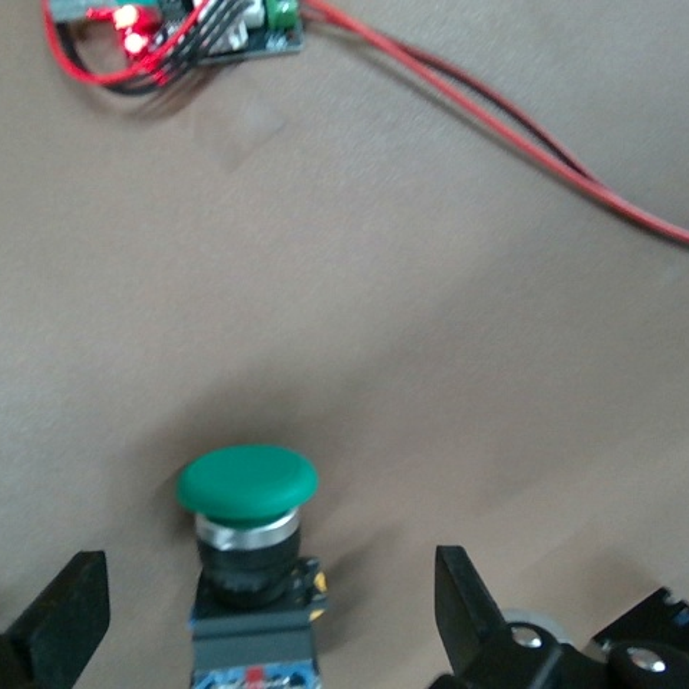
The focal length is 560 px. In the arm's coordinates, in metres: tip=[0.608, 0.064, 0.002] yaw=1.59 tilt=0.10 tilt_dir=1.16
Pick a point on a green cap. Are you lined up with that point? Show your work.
Green cap: pixel (243, 484)
Going straight down, the gripper lands at: (275, 561)
Error right in the image ≈ -0.008 m
Error up in the image ≈ 0.028 m
Image right, in the arm's axes = (cos(yaw), sin(yaw)) = (cos(1.59), sin(1.59)) = (-0.019, 1.000)
Image up, in the arm's axes = (-sin(yaw), cos(yaw)) = (-1.000, -0.019)
Move = error right * image right + error up * image up = -0.008 * (-0.019, 1.000) + 0.028 * (-1.000, -0.019) = (-0.028, -0.009) m
Goal = tip + move = (0.608, 0.064) + (-0.028, -0.009) = (0.580, 0.055) m
Distance to move = sqrt((-0.028)^2 + (-0.009)^2) = 0.029 m
Lined up (within 0.02 m)? 0.029 >= 0.02, so no
